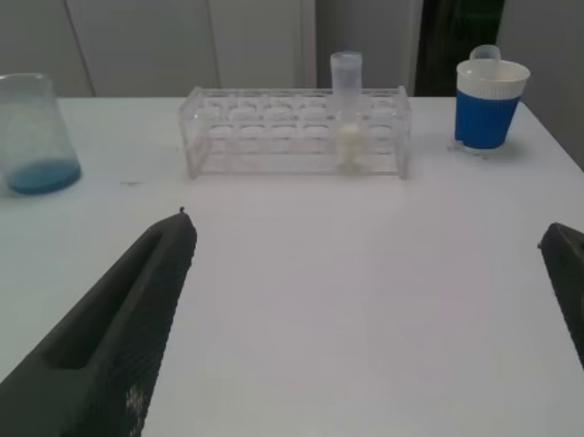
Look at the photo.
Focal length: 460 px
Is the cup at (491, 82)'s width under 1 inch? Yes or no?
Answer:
No.
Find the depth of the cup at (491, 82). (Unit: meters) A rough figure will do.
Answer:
0.48
